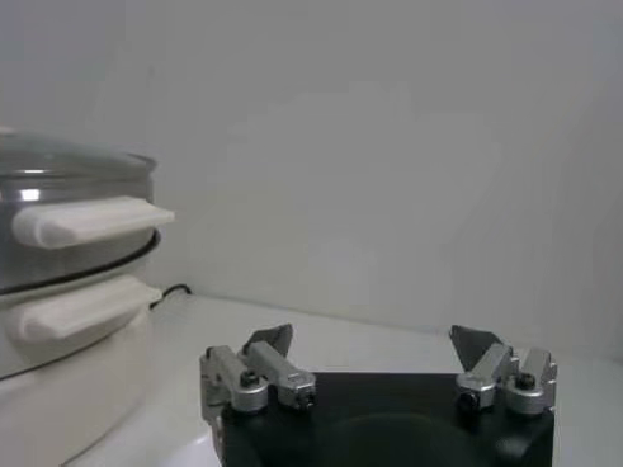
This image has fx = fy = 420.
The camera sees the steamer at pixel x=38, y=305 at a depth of 27.4 cm.
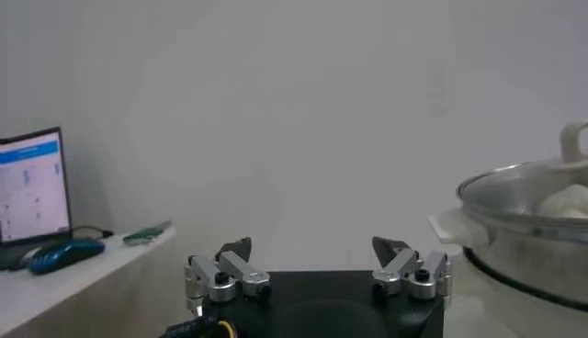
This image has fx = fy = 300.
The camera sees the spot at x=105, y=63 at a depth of 71.0 cm.
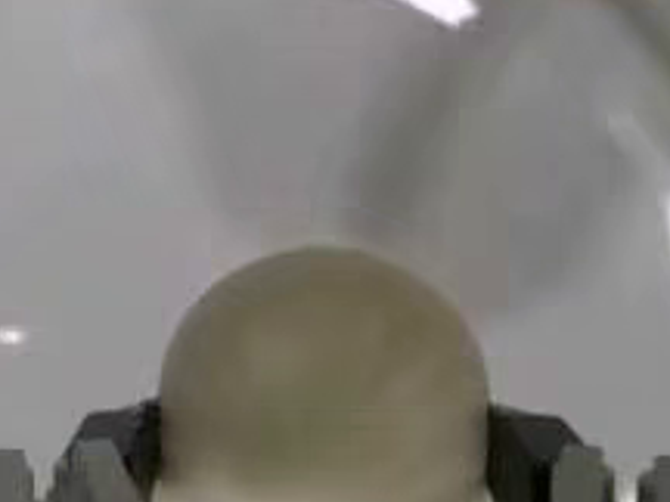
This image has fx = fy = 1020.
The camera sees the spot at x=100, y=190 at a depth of 30.8 cm.
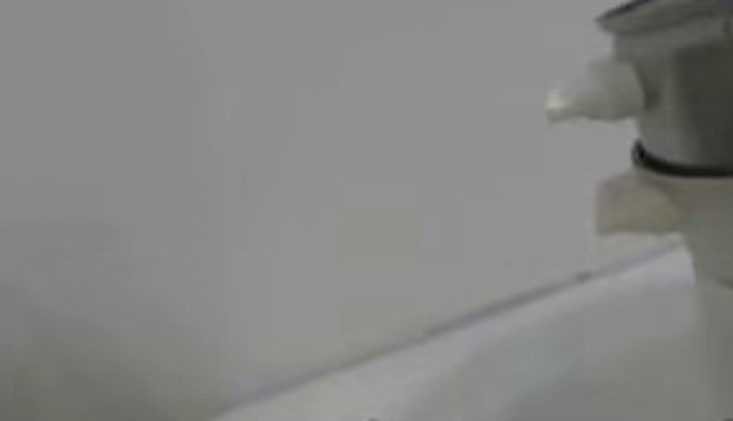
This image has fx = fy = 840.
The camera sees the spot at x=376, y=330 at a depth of 75.1 cm.
